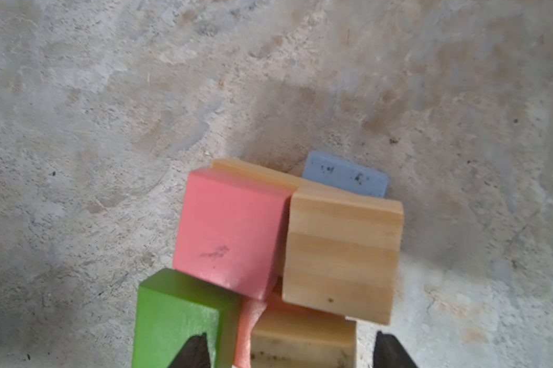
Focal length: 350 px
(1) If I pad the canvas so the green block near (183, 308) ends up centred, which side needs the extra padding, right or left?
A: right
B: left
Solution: B
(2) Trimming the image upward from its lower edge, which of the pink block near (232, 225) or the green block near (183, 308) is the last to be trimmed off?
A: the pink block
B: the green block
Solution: A
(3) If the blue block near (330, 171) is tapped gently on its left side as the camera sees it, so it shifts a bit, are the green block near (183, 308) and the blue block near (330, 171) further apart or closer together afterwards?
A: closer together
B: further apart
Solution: B
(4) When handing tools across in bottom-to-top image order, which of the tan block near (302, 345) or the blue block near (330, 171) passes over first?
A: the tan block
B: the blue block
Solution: A
